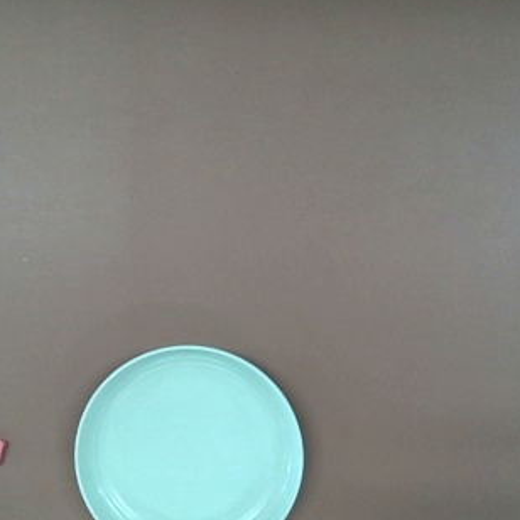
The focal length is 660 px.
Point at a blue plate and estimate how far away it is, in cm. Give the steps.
Position in the image: (189, 446)
Endpoints: (75, 457), (303, 457)
Apparent size = 303 - 75 = 228 px
Real size ≈ 19.8 cm
Distance = focal length × real size / apparent size = 660 × 19.8 / 228 = 57.3 cm
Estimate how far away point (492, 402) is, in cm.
56.9
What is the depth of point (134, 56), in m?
0.55
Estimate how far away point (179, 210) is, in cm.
56.4
